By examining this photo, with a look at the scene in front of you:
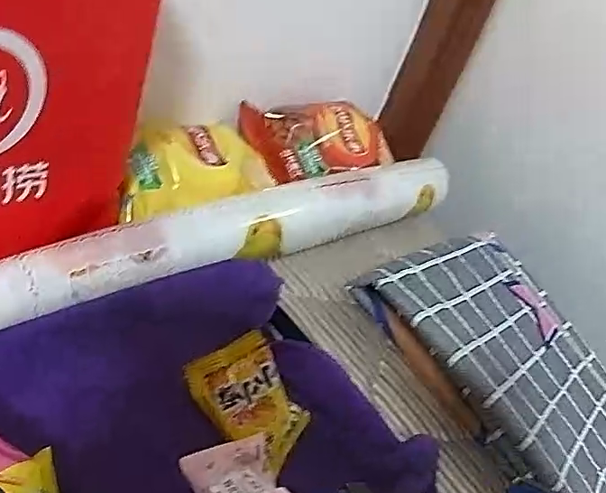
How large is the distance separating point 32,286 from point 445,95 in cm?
61.0

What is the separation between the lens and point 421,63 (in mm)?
706

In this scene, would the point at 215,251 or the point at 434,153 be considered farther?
the point at 434,153

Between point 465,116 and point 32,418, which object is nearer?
point 32,418

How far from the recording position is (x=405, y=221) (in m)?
0.624

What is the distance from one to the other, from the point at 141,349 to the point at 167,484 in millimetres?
93

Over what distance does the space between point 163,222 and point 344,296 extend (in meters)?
0.185

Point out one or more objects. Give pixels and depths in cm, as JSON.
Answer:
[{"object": "purple cloth", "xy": [87, 371], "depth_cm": 31.6}, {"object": "yellow packet", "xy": [246, 394], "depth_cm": 30.4}, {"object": "fruit-print roll", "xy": [17, 288], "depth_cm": 28.6}]

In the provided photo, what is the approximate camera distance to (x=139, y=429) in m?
0.304

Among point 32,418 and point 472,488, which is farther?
point 472,488

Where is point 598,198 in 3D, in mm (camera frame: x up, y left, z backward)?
(74, -367, -614)

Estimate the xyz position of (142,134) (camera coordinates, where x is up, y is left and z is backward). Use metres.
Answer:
(0.098, 0.131, -0.449)

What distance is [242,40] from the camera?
51.7 centimetres

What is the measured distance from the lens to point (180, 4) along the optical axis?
44.0cm

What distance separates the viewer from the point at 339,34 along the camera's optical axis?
1.986 ft

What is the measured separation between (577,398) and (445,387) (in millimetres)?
167

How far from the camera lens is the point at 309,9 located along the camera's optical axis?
1.801 feet

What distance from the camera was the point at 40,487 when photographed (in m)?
0.208
